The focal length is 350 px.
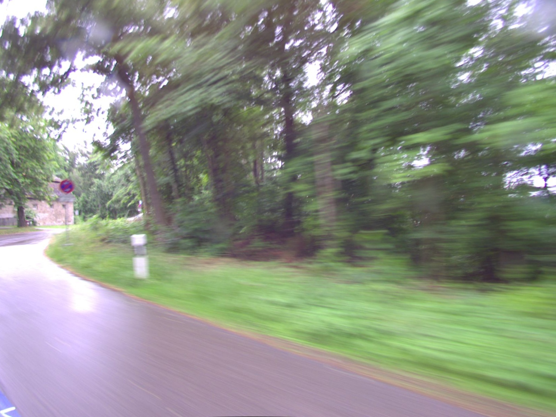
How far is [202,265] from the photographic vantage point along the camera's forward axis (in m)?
9.87

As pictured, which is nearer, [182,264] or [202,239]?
[182,264]

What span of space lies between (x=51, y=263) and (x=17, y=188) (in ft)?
118

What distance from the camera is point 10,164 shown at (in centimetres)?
3530

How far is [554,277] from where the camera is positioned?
7.91 meters

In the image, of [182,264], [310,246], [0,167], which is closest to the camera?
[182,264]

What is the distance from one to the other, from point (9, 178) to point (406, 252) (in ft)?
134

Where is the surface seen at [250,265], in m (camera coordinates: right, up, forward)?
(-0.89, -1.75, 10.99)

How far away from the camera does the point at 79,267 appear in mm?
9386

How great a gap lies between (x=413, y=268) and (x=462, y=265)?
1563 mm

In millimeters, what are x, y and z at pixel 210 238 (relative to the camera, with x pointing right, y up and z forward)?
(-2245, -985, 11424)

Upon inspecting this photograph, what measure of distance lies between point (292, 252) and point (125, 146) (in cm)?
824

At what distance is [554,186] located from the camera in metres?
11.2

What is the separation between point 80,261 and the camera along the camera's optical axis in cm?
1016

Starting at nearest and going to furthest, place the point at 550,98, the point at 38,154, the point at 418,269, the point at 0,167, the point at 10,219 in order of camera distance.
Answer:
the point at 550,98, the point at 418,269, the point at 0,167, the point at 38,154, the point at 10,219

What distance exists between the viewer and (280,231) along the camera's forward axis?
50.7 feet

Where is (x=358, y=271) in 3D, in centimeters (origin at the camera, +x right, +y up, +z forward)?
(238, -183, 1047)

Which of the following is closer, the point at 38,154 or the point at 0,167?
the point at 0,167

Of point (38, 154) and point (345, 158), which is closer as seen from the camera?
point (345, 158)

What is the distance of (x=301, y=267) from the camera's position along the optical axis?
33.5ft

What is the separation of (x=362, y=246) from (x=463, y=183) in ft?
11.4

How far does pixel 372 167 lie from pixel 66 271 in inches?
628

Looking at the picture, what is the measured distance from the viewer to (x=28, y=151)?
4122 centimetres
